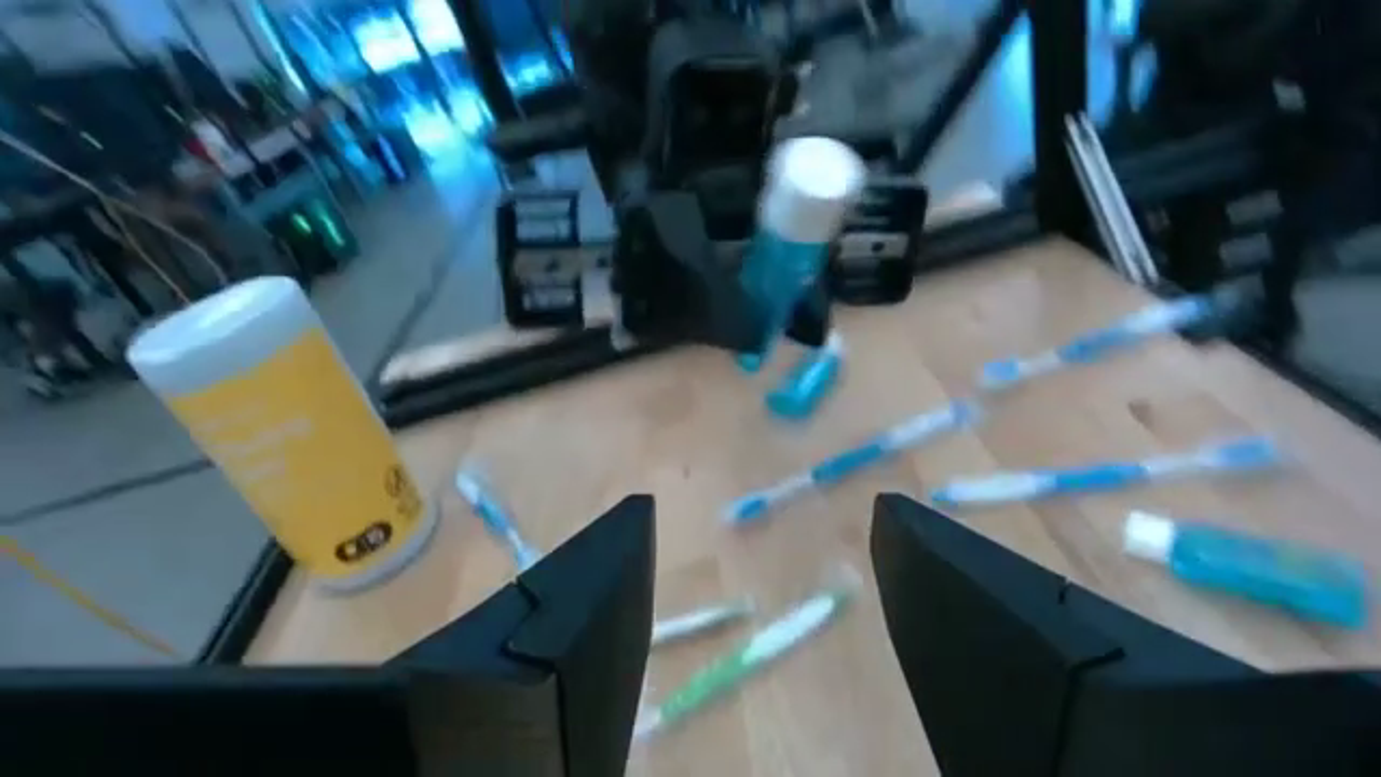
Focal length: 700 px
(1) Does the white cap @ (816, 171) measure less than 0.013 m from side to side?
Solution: no
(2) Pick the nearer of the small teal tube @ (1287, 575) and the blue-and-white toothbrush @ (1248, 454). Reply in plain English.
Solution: The small teal tube is the nearer one.
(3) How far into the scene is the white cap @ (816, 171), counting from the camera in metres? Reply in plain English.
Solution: 0.185 m from the camera.
